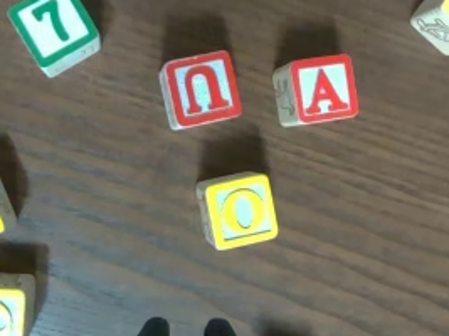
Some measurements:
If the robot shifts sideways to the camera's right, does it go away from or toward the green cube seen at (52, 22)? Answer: away from
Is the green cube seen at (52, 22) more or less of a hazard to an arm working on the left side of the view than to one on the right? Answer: more
